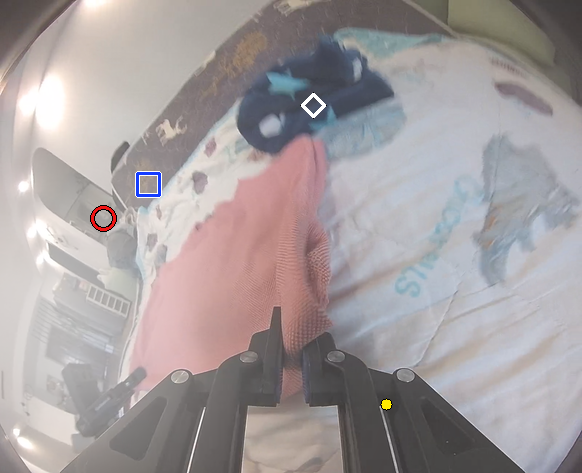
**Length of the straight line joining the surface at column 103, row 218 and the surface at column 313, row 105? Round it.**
162 in.

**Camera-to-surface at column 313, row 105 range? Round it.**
9 in.

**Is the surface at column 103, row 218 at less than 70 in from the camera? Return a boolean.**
False

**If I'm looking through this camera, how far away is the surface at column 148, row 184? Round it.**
43 in.

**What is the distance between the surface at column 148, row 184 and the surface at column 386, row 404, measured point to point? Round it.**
57 in.

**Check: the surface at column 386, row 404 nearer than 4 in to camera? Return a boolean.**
True

